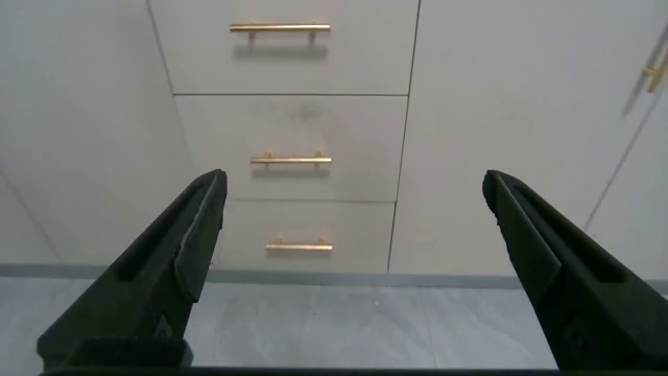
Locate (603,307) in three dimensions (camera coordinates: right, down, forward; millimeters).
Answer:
(55, 25, 69)

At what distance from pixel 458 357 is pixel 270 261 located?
0.492 metres

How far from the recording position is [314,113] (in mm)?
607

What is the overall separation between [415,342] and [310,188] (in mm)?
436

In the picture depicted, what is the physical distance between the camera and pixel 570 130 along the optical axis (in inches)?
24.95

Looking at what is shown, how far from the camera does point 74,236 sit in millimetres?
828

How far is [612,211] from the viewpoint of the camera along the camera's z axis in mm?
734

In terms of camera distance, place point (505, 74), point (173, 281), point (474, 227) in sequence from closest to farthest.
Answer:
point (173, 281)
point (505, 74)
point (474, 227)

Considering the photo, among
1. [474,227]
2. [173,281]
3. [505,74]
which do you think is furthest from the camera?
[474,227]

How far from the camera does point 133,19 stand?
1.689 feet

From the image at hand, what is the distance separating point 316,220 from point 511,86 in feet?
1.517

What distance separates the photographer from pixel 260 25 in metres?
0.513

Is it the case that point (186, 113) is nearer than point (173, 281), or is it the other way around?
point (173, 281)

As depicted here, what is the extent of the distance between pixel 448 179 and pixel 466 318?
0.366 metres

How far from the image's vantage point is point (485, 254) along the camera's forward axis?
82.8cm

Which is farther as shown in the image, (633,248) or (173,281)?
(633,248)

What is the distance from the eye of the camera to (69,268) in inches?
36.05

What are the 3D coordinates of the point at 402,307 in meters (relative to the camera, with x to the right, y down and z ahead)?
(0.171, 0.299, 0.843)

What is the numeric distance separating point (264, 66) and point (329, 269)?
539mm

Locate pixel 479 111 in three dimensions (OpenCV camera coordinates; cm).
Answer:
(26.0, -13.4, 60.6)

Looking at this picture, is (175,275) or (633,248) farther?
(633,248)

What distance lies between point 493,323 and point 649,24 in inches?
25.59

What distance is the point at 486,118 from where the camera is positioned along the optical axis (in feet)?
2.018
